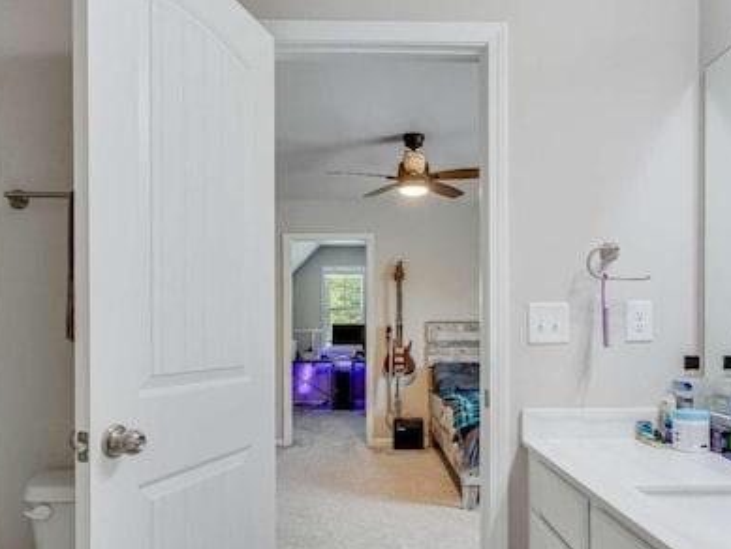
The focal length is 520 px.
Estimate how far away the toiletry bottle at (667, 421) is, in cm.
166.5
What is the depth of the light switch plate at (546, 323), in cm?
171.5
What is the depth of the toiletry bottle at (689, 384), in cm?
168.8
